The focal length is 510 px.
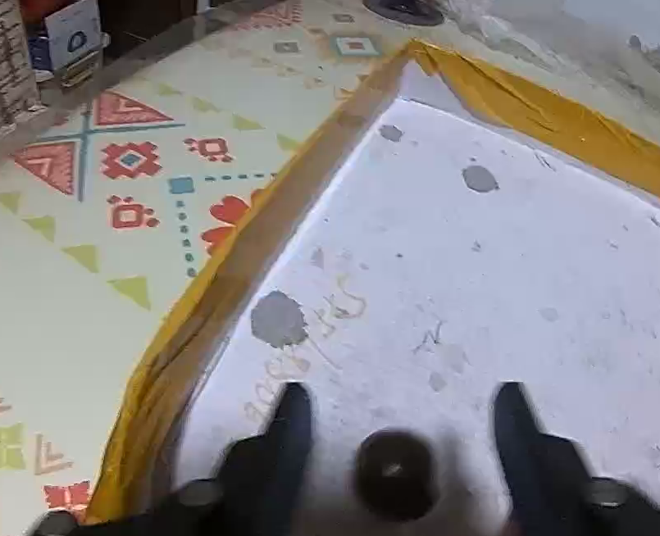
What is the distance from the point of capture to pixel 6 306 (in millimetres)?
177

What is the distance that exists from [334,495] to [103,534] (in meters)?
0.090

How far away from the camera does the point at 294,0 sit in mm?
417

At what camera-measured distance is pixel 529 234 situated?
0.249m

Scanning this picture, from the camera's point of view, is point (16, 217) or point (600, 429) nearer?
point (600, 429)

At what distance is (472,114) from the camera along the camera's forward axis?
0.307 meters

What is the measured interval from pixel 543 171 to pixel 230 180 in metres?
0.187

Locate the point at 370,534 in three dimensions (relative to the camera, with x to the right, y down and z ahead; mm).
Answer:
(10, 84, 143)

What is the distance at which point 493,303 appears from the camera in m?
0.214

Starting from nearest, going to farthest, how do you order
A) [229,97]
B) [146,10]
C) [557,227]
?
1. [557,227]
2. [229,97]
3. [146,10]

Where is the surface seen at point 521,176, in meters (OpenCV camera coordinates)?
(0.113, -0.055, 0.282)

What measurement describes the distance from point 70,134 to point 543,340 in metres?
0.268

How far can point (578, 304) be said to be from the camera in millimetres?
222

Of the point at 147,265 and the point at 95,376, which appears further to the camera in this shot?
the point at 147,265

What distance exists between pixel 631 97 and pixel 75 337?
1.669 ft

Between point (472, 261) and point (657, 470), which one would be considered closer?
point (657, 470)

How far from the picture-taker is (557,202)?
273 millimetres

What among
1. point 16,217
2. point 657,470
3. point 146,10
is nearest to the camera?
point 657,470

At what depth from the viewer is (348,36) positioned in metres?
0.378

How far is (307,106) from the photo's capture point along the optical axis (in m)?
0.299

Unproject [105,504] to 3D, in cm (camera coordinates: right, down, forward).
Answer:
(-5.6, 5.6, 10.3)

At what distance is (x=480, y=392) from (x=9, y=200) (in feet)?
0.770

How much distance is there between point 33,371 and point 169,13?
1.627 metres
